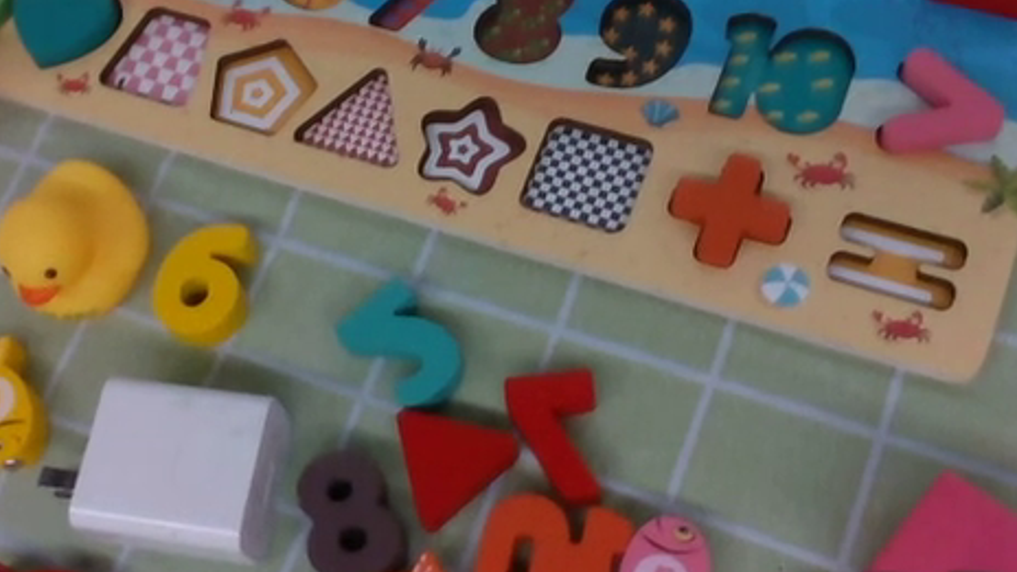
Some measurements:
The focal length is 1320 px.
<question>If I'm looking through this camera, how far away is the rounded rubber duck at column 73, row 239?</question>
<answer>417 mm.</answer>
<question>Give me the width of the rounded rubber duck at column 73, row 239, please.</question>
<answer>50 mm.</answer>
